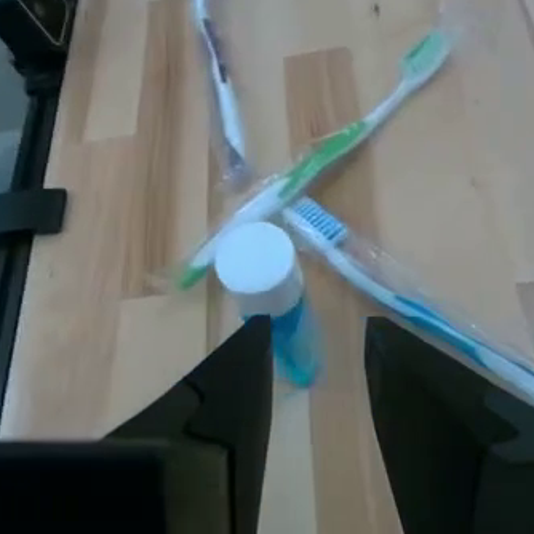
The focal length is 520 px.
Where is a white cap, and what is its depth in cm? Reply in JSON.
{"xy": [258, 269], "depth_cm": 14.0}
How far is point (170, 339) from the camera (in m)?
0.234
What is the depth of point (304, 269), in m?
0.235
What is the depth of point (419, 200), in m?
0.238
